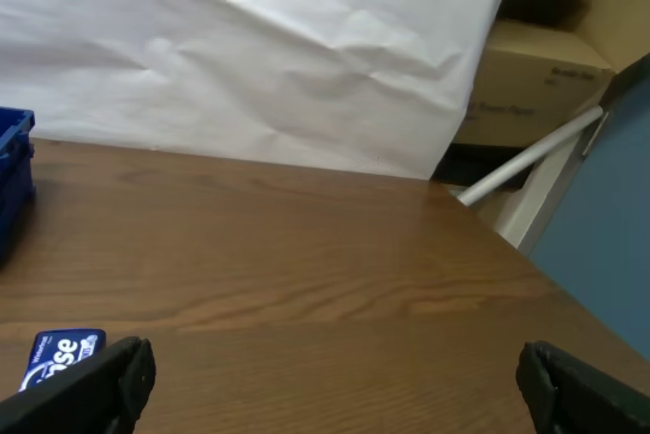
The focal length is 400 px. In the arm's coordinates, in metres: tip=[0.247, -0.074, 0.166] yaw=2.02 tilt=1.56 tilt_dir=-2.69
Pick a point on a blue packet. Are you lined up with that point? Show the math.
Blue packet: pixel (61, 357)
Going straight down, the gripper lands: below the image
Gap right in the image ≈ -0.139 m
Gap up in the image ≈ 0.094 m
Image right, in the arm's axes = (cos(yaw), sin(yaw)) = (cos(2.02), sin(2.02)) = (-0.434, 0.901)
Image up, in the arm's axes = (-sin(yaw), cos(yaw)) = (-0.901, -0.434)
Move = gap right × image right + gap up × image up = -0.139 × (-0.434, 0.901) + 0.094 × (-0.901, -0.434) = (-0.024, -0.166) m
New position = tip + move = (0.247, -0.074) + (-0.024, -0.166) = (0.223, -0.240) m
Length of the move = √((-0.024)² + (-0.166)²) = 0.168 m
Lined up (within 0.02 m)? 0.168 ≥ 0.02, so no
